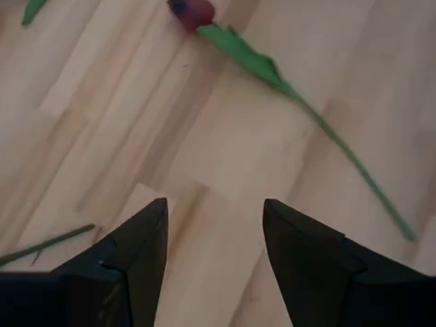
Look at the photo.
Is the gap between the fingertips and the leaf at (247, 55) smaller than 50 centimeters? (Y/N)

Y

